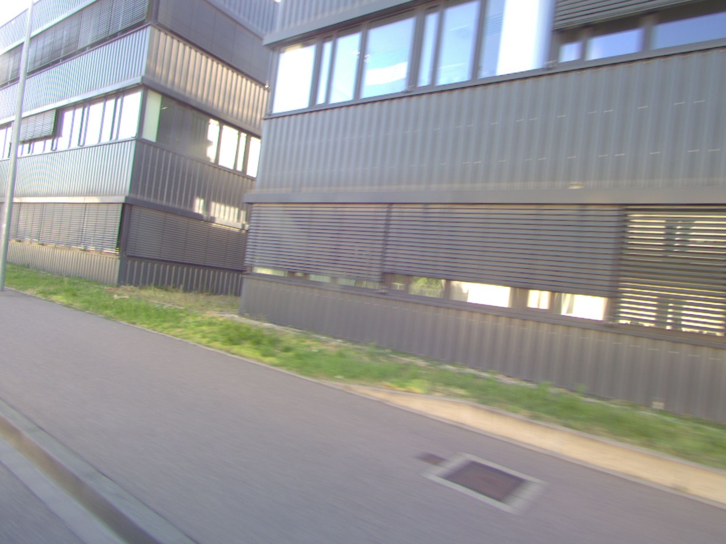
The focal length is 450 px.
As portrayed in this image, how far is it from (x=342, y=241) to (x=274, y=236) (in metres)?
1.90

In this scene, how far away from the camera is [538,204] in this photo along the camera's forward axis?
21.1ft

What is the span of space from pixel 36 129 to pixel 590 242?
21.7 m

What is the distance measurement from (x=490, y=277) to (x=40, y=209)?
60.7ft

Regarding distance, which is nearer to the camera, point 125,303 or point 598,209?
point 598,209

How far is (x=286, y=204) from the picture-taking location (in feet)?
31.8

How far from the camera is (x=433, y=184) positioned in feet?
25.1

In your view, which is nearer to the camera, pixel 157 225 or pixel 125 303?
pixel 125 303

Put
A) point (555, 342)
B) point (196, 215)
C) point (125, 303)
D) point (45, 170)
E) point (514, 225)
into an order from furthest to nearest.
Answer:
point (45, 170) → point (196, 215) → point (125, 303) → point (514, 225) → point (555, 342)

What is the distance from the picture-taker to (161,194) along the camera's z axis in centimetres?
1496

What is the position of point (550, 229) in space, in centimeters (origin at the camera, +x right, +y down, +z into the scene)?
(267, -58, 626)

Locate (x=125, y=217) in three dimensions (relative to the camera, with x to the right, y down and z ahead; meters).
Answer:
(-7.29, -1.60, 14.23)

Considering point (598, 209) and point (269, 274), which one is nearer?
point (598, 209)

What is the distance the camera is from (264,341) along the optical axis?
25.1 feet

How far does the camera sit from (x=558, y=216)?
623 cm

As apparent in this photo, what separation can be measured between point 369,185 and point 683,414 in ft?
19.5

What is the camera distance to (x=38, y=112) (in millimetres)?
18932

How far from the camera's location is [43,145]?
1893 cm

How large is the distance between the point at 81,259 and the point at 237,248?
508 centimetres

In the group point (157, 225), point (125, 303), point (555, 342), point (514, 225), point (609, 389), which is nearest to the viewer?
point (609, 389)

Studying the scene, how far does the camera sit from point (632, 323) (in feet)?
18.6

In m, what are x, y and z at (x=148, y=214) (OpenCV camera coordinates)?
(-6.77, -1.74, 14.56)

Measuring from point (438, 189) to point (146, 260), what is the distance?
11.1 m
